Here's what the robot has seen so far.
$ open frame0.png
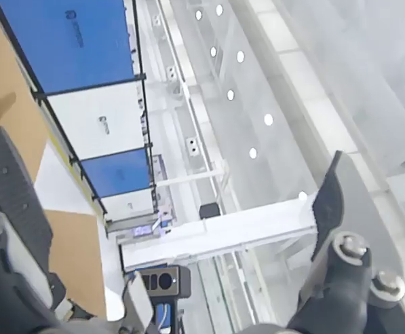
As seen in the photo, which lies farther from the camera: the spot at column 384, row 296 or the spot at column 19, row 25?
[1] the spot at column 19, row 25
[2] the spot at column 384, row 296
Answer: [1]
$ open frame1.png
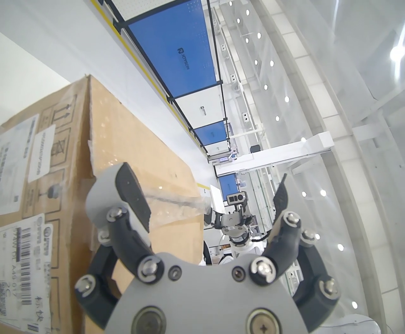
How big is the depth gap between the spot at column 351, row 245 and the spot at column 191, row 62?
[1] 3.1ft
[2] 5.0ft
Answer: [2]
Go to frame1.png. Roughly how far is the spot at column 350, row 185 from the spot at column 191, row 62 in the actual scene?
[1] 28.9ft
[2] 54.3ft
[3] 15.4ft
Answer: [3]
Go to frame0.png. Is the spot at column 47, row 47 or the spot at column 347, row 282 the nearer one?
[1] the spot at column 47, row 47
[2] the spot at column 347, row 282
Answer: [2]
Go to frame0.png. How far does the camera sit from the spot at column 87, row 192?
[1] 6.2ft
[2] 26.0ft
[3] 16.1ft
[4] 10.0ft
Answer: [3]
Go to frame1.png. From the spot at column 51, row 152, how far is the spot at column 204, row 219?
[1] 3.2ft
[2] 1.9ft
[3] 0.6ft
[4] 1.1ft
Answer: [4]
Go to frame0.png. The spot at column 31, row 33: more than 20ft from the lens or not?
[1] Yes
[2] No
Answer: [2]
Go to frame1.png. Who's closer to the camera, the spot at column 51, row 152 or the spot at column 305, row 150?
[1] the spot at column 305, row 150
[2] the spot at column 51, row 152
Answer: [2]
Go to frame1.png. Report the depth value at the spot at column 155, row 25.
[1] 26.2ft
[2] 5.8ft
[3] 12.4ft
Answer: [2]
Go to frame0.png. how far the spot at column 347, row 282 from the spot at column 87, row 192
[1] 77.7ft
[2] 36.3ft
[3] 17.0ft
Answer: [3]
